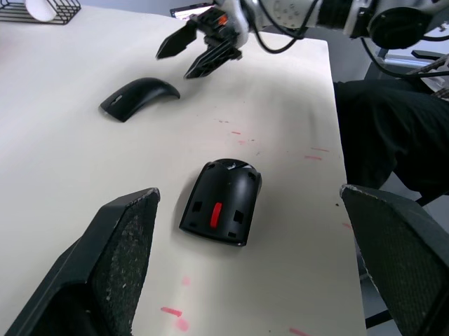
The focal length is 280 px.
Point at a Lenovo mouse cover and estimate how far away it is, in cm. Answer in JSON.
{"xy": [219, 211], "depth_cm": 22.9}
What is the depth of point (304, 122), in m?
0.391
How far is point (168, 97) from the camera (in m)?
0.421
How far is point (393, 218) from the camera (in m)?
0.073
